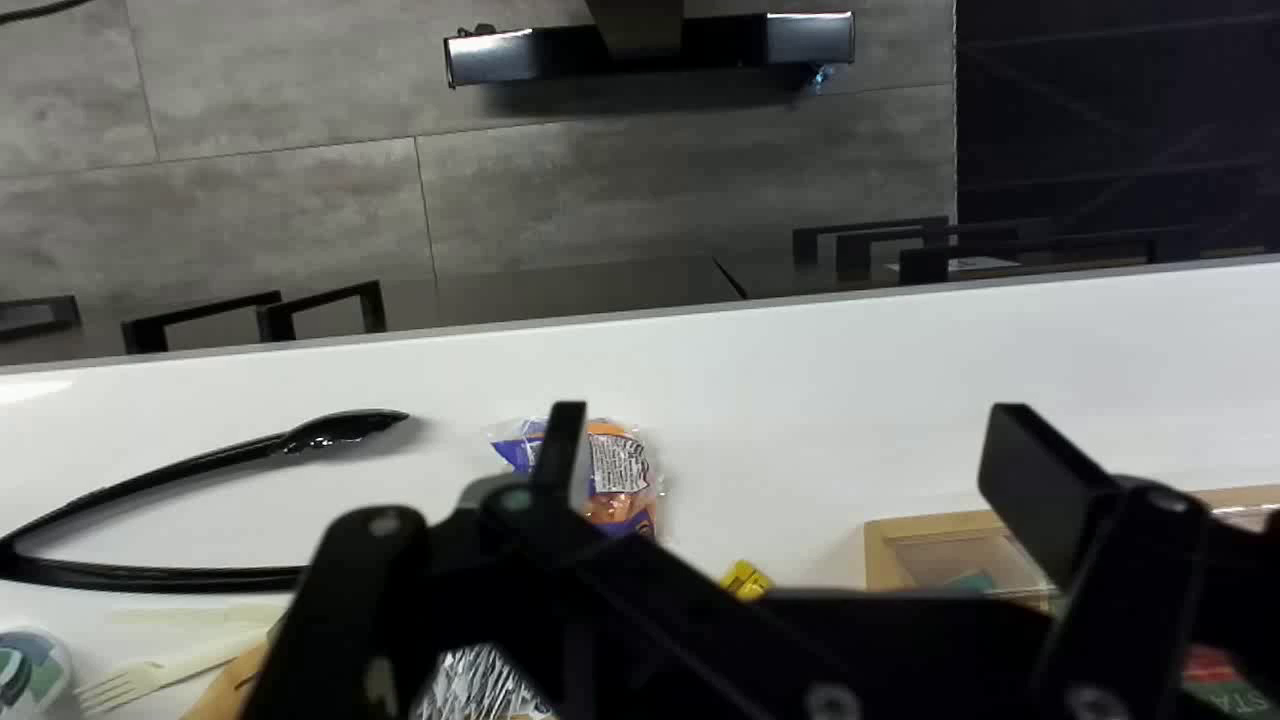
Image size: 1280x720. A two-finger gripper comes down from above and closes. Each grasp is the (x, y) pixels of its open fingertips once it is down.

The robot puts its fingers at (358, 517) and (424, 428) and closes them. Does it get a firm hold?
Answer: No

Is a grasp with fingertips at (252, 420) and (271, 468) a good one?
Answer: Yes

